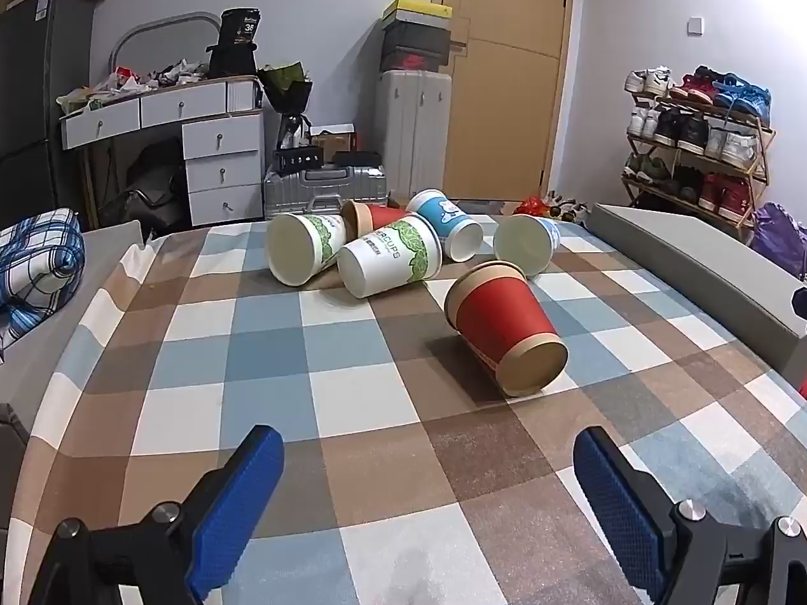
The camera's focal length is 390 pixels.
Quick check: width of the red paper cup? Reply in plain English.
The red paper cup has a width of 57 millimetres.
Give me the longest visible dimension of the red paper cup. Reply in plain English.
The true length of the red paper cup, not its pixel size, is 100 millimetres.
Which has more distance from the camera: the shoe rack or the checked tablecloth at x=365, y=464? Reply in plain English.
Of the checked tablecloth and the shoe rack, the one farther from the camera is the shoe rack.
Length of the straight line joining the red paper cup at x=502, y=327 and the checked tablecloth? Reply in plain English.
The distance of the red paper cup from the checked tablecloth is about 124 millimetres.
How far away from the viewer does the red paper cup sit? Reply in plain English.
The red paper cup lies at roughly 256 millimetres from the camera.
